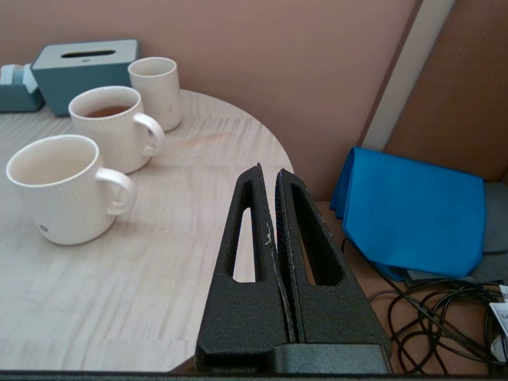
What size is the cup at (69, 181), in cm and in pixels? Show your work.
True size: about 13.1 cm
Opposite edges: (40, 139), (104, 232)
Size in the image = sqrt((104 - 40)^2 + (232 - 139)^2) = 113 px
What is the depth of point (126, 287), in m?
0.357
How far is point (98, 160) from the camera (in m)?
0.367
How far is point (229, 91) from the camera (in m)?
0.756
